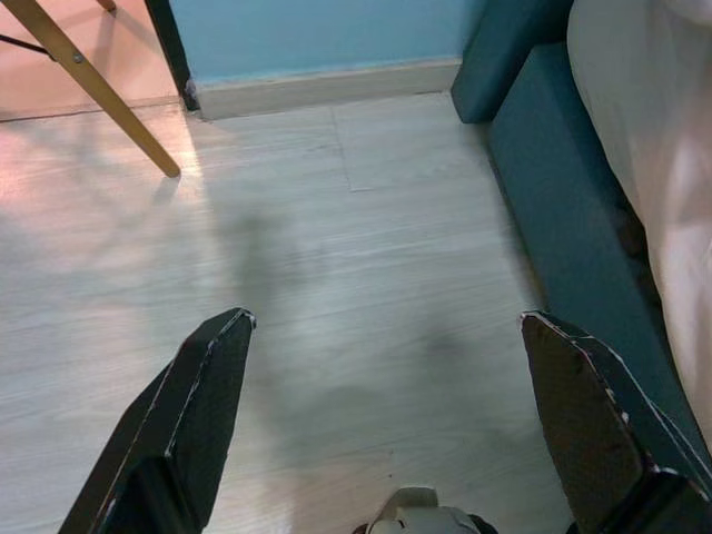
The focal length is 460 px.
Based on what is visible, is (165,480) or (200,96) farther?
(200,96)

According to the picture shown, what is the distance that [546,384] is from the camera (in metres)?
0.098

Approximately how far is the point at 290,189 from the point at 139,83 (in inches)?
12.45

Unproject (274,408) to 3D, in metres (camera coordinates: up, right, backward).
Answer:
(-0.190, -0.110, -0.581)

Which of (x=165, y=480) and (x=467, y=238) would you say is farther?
(x=467, y=238)

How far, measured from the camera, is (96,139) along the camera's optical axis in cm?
69.6

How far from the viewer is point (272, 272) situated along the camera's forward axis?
65.4 cm

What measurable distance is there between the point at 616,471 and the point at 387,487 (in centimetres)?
54.9

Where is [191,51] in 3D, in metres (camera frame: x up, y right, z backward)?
(0.295, -0.235, -0.631)

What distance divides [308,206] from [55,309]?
1.235 ft

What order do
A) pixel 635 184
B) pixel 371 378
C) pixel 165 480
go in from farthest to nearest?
pixel 371 378, pixel 635 184, pixel 165 480

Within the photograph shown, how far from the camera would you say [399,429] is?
58.4 cm

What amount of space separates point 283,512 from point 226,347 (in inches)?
21.05

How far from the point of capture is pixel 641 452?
6.6 cm

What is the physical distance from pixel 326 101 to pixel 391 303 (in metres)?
0.365

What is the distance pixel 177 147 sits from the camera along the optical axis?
0.713 meters

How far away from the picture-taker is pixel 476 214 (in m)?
0.722

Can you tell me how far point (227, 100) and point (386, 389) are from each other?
0.508 meters

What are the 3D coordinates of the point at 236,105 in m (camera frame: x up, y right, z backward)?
(0.253, -0.198, -0.728)

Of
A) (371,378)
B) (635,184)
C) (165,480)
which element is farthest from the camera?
(371,378)

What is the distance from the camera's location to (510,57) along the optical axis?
61.4 centimetres

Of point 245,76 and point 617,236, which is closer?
point 617,236

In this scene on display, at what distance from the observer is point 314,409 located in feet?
1.912
